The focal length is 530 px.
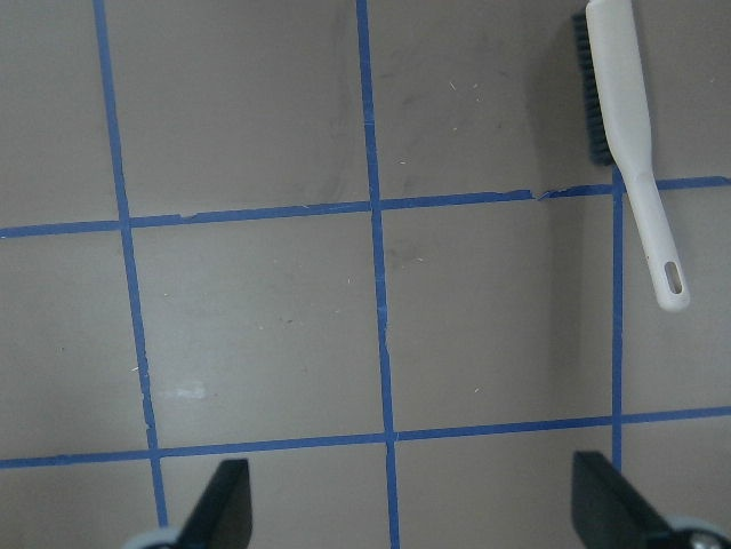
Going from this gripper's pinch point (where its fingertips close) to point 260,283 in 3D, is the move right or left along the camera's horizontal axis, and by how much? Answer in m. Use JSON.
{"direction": "left", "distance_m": 0.117}

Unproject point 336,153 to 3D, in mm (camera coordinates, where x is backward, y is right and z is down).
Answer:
(-509, -29, -117)

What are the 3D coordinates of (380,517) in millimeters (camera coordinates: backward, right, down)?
(-568, 15, 259)

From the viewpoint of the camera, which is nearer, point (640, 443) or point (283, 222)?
point (283, 222)

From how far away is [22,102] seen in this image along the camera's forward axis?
49.5 centimetres

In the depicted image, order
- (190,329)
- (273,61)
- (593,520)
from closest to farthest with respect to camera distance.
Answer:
(593,520), (273,61), (190,329)

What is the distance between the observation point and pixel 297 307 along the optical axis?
20.93 inches

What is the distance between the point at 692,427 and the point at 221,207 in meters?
0.538

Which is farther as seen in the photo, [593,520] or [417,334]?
[417,334]

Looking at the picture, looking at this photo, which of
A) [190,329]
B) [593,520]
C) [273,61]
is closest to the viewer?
[593,520]

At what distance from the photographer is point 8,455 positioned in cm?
55.1

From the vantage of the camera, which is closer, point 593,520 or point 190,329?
point 593,520

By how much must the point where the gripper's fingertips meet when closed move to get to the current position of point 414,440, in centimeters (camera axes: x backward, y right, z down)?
(-39.5, 3.7, 11.5)

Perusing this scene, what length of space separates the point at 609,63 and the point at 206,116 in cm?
36.4

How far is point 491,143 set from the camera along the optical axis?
511 millimetres

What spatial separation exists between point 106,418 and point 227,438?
12.6cm

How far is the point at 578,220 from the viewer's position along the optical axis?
0.523 m

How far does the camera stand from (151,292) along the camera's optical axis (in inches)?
20.74

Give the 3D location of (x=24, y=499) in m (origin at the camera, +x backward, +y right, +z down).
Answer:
(-0.559, -0.363, 0.237)

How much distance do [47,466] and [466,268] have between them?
482 millimetres

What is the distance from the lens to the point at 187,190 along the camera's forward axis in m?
0.512

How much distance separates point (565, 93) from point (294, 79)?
0.847 ft

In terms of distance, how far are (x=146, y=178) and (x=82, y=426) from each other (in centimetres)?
26.4

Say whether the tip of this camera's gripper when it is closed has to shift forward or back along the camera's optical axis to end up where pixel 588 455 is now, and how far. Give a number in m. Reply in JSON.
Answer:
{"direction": "back", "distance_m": 0.022}

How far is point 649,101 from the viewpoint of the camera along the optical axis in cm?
50.7

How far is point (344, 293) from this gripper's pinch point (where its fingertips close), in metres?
0.374

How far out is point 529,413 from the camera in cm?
55.3
